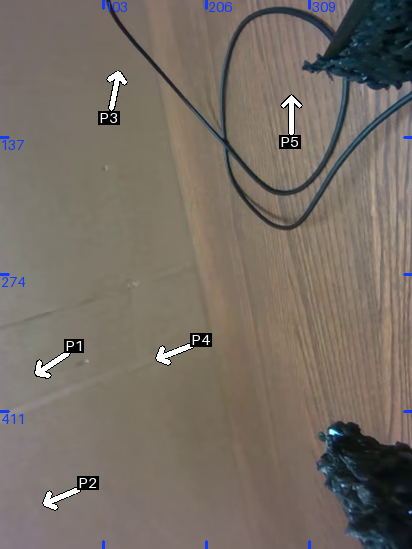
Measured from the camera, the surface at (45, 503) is 63.5 cm away.
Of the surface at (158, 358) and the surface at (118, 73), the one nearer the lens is the surface at (118, 73).
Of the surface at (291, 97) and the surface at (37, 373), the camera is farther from the surface at (37, 373).
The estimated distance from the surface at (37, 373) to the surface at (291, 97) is 52.9 cm.
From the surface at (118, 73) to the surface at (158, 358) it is 47.3 cm.
